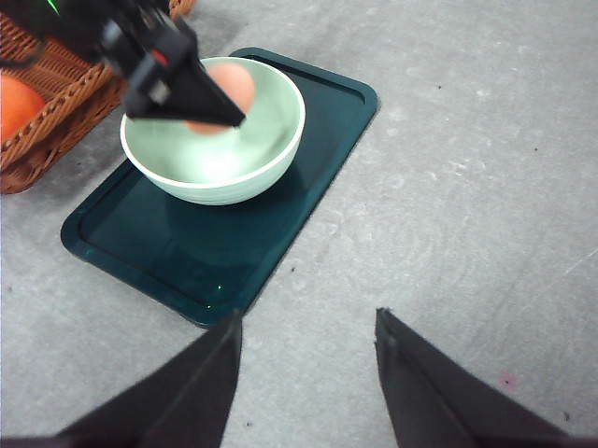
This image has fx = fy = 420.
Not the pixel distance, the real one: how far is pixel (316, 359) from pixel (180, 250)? around 12.9cm
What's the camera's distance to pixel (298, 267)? around 31.4cm
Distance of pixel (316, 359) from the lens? around 27.8cm
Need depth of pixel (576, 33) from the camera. around 45.6cm
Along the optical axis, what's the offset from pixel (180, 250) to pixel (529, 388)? around -5.1cm
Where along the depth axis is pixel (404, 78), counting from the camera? around 42.1cm
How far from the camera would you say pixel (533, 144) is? around 37.3cm
